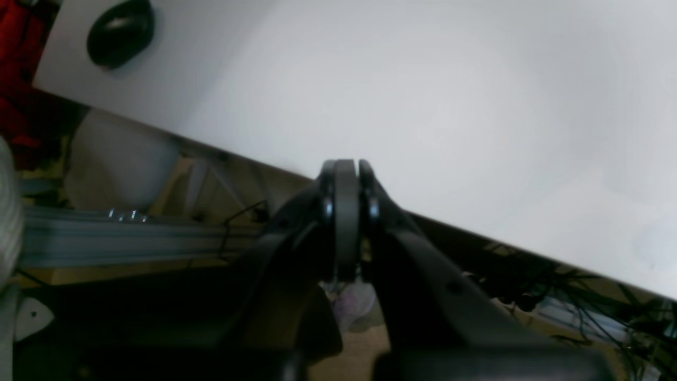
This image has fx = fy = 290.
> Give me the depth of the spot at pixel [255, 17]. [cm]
About 26.8 centimeters.
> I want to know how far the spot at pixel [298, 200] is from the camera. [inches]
3.7 inches, roughly.
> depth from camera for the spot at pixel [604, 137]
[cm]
Depth: 12.9 centimeters.
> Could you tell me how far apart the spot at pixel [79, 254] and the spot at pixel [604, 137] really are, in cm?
Approximately 53.5 centimeters.
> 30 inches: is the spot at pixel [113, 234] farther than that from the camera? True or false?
false
